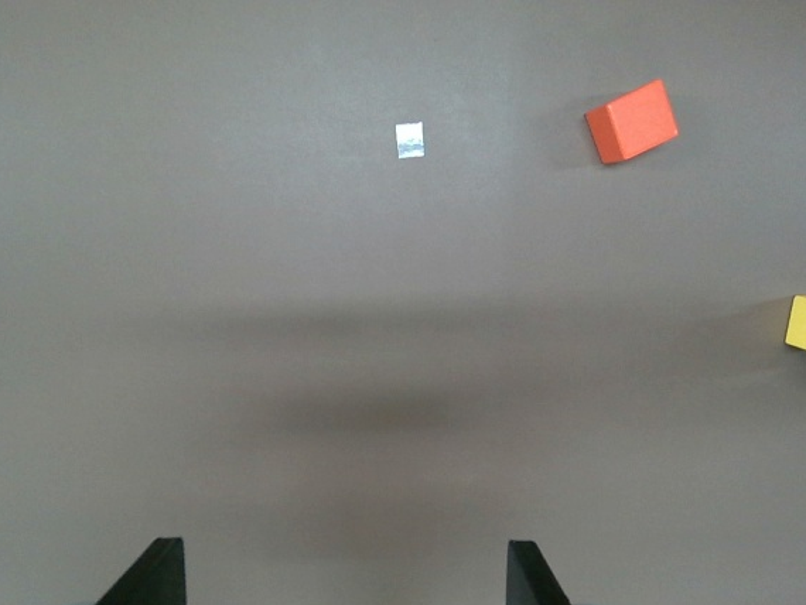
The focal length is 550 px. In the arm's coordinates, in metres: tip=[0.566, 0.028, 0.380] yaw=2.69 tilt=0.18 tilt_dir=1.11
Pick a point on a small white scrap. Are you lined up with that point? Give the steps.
Small white scrap: pixel (410, 139)
Where the gripper would land: (371, 304)
Offset right in the image: about 0.041 m
Offset up in the image: about 0.152 m
Image right, in the arm's axes = (cos(yaw), sin(yaw)) = (cos(2.69), sin(2.69)) = (-0.900, 0.436)
Image up, in the arm's axes = (-sin(yaw), cos(yaw)) = (-0.436, -0.900)
Move = offset right * image right + offset up * image up = 0.041 * (-0.900, 0.436) + 0.152 * (-0.436, -0.900) = (-0.103, -0.119) m
Goal = tip + move = (0.566, 0.028) + (-0.103, -0.119) = (0.463, -0.091) m
Length of the move = sqrt((-0.103)^2 + (-0.119)^2) = 0.157 m
Lined up (within 0.02 m)? 0.157 >= 0.02, so no
